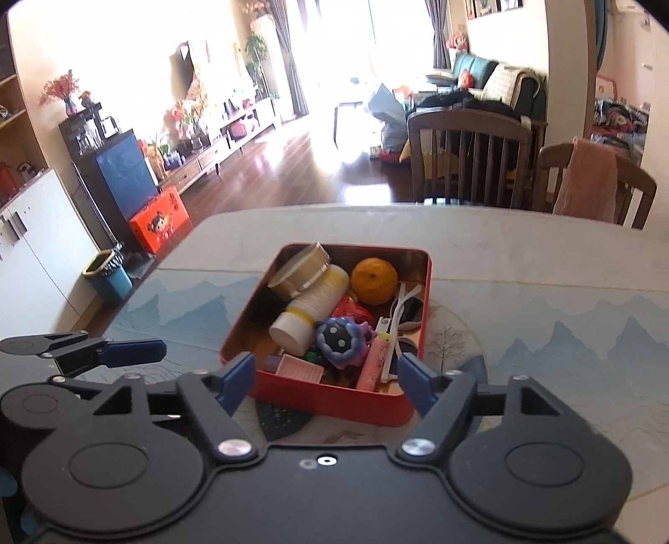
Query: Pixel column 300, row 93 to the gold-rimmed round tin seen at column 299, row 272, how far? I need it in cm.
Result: 464.3 cm
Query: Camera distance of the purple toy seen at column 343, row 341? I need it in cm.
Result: 27.4 cm
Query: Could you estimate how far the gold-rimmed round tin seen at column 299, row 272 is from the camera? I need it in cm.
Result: 31.6 cm
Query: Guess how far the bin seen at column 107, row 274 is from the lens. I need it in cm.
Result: 153.8 cm
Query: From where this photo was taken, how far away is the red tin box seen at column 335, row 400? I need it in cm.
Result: 24.4 cm
